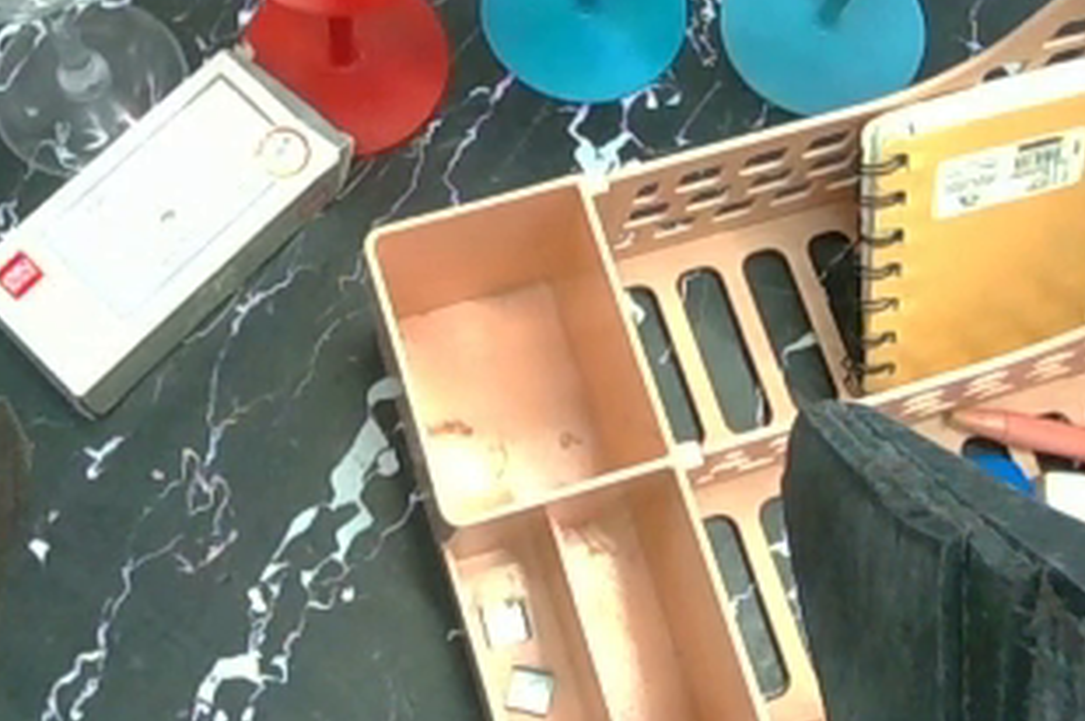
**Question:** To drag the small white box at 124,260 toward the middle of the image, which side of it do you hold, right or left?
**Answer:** right

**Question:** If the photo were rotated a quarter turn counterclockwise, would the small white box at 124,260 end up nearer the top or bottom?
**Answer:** bottom

